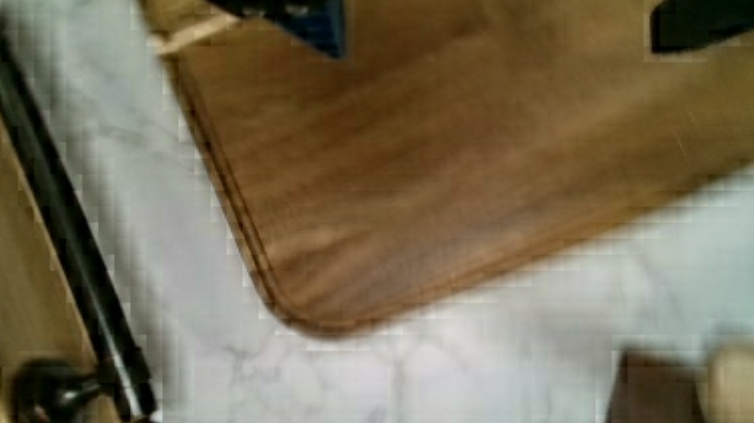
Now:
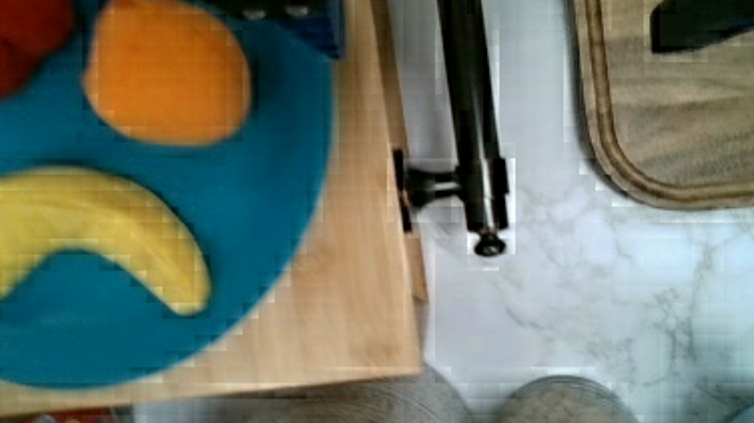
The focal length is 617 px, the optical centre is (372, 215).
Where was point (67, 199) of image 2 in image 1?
out of view
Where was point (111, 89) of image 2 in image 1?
out of view
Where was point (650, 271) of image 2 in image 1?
[355, 397]
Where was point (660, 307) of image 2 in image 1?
out of view
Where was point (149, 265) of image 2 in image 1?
out of view
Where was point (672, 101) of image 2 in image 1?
[318, 246]
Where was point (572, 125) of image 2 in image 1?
[252, 284]
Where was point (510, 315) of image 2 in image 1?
out of view
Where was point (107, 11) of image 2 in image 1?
out of view
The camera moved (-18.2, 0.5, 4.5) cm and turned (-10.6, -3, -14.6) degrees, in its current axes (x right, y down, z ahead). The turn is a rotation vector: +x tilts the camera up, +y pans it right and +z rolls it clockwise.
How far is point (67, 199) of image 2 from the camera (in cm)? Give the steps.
In image 1: out of view, so can't triangulate
Estimated depth ≈ 24.8 cm
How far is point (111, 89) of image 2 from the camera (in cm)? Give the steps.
In image 1: out of view, so can't triangulate
Estimated depth ≈ 21.7 cm
